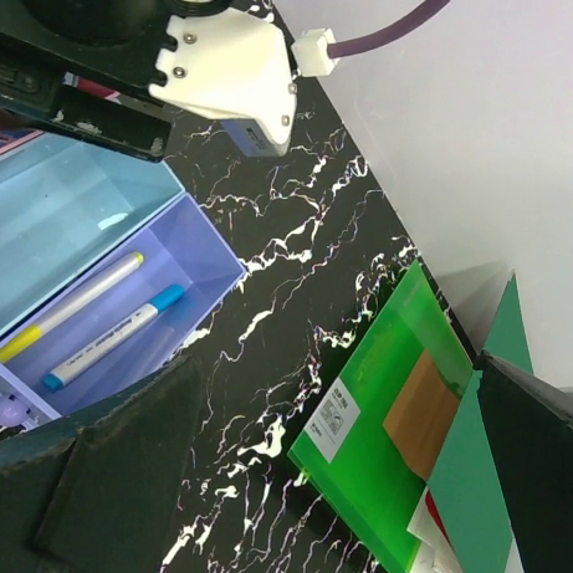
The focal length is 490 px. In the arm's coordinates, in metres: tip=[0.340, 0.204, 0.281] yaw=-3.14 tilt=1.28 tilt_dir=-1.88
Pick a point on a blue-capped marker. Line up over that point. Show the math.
Blue-capped marker: at (56, 379)
Spot straight below the gripper: (56, 409)
Offset right in the image ≈ -0.003 m
Offset up in the image ≈ 0.020 m
Image right, in the arm's axes = (cos(yaw), sin(yaw)) = (cos(-3.14), sin(-3.14)) = (-1.000, -0.002)
Image up, in the arm's axes = (-sin(yaw), cos(yaw)) = (0.002, -1.000)
Move = offset right * image right + offset up * image up = -0.003 * (-1.000, -0.002) + 0.020 * (0.002, -1.000) = (0.003, -0.020) m
New position = tip + move = (0.340, 0.204) + (0.003, -0.020) = (0.343, 0.184) m
Distance to move = sqrt(0.003^2 + (-0.020)^2) = 0.02022 m
Lined up before the move (within 0.02 m)? 0.02022 >= 0.02, so no
